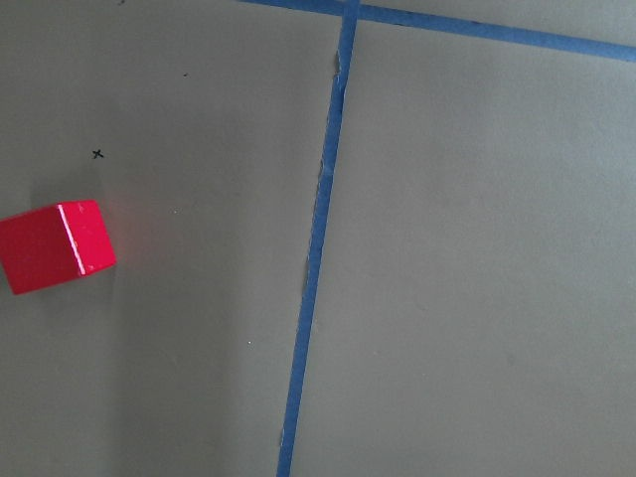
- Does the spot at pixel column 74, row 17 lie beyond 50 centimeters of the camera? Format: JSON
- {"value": false}
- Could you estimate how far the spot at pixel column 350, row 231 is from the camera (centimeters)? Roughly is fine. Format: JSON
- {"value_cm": 34}
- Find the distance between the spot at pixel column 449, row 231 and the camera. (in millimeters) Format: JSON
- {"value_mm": 346}
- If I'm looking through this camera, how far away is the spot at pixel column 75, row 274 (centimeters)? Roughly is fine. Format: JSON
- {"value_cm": 29}
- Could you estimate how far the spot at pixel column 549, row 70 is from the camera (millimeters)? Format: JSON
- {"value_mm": 332}
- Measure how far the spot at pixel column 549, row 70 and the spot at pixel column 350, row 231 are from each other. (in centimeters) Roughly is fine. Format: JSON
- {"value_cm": 19}
